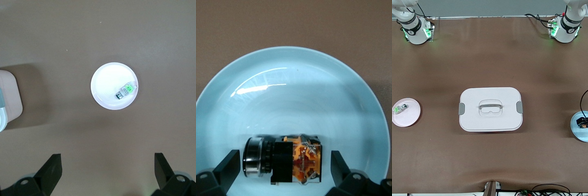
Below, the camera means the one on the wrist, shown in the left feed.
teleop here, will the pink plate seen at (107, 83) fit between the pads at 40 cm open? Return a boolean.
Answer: True
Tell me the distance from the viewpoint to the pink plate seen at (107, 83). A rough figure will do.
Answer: About 62 cm
